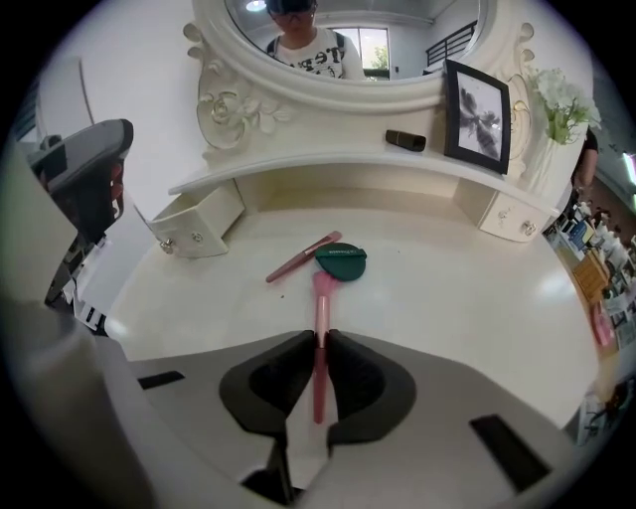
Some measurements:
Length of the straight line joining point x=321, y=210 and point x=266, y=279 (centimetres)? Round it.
about 14 centimetres

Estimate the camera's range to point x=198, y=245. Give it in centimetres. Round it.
about 17 centimetres

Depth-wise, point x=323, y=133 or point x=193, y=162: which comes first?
point x=323, y=133

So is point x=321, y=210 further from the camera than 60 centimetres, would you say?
no

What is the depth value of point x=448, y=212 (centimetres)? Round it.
about 21 centimetres

